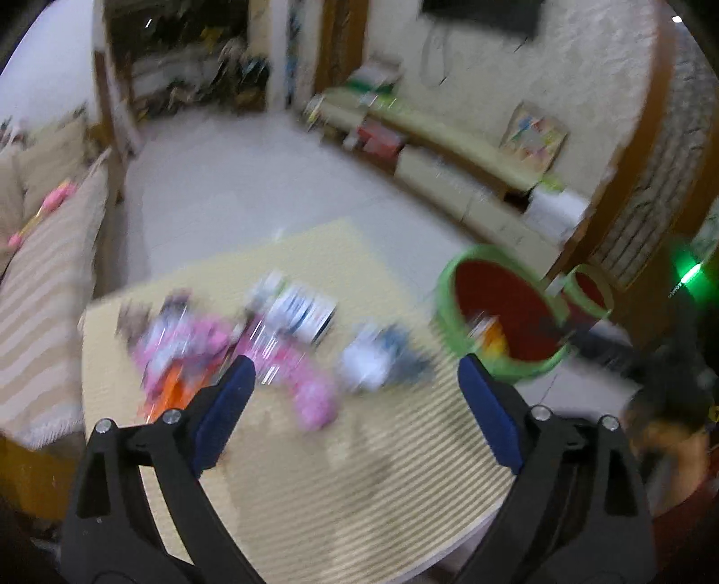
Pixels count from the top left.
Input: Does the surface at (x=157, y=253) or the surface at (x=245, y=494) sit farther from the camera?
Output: The surface at (x=157, y=253)
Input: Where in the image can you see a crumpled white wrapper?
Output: (x=373, y=359)
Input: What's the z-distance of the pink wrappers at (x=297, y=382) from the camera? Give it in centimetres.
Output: 27.7 cm
